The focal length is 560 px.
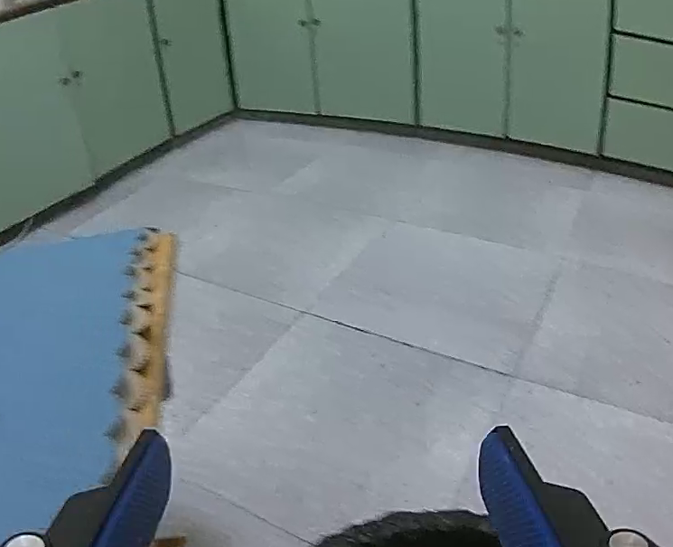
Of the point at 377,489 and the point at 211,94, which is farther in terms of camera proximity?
the point at 211,94

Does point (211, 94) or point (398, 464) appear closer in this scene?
point (398, 464)

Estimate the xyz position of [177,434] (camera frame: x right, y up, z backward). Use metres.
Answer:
(-0.290, -0.293, -0.956)

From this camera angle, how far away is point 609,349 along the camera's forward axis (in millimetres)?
1068

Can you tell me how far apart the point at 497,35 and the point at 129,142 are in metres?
1.45

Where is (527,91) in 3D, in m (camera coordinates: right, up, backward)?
(0.683, 0.653, -1.836)

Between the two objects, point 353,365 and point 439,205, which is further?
point 439,205

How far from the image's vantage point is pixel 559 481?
81.5cm

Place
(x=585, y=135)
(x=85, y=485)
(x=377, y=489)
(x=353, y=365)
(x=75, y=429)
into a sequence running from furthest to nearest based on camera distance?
(x=585, y=135), (x=353, y=365), (x=377, y=489), (x=75, y=429), (x=85, y=485)

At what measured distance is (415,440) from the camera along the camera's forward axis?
3.014 ft

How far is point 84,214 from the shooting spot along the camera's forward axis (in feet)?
5.96

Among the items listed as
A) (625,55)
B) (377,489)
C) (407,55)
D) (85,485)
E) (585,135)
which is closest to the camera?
(85,485)

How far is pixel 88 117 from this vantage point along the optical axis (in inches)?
72.65

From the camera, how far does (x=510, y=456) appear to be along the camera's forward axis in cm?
10.1

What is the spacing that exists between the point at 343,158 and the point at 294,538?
1501 mm

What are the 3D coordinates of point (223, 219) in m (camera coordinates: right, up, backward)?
(-0.346, 0.167, -1.677)

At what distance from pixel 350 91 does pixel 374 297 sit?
1232 mm

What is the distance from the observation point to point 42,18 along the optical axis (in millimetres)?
1541

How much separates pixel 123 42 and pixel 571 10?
63.98 inches

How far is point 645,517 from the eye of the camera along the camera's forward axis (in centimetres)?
72.8

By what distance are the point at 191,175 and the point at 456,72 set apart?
41.80 inches

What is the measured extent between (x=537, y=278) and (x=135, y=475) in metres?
1.32

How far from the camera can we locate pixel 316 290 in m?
1.32
